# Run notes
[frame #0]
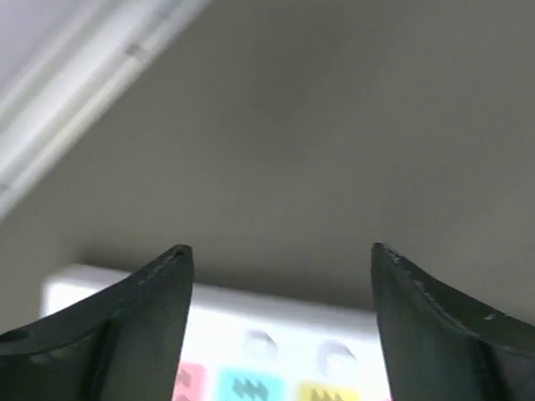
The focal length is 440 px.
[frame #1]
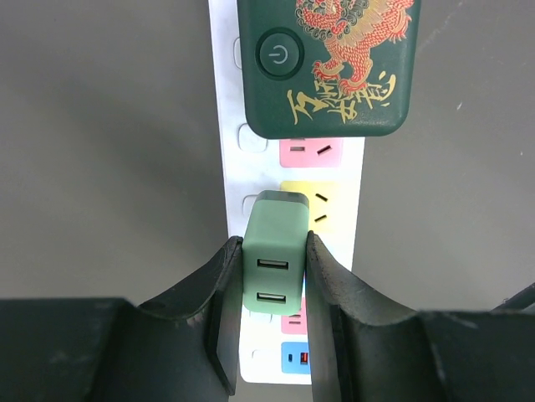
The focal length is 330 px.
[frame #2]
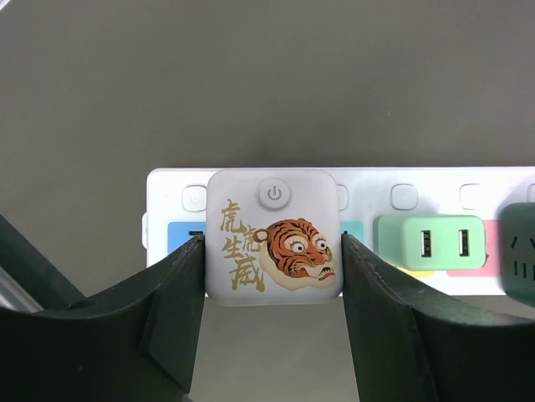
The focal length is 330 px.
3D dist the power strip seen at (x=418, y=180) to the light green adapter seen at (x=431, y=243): 46 mm
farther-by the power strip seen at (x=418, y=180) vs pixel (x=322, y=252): 64 mm
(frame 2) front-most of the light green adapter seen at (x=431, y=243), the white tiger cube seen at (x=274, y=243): the white tiger cube
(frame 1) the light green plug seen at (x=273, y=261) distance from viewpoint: 127 mm
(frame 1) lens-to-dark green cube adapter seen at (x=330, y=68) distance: 103 mm
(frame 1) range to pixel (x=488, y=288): 241 mm
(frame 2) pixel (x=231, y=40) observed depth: 227 mm
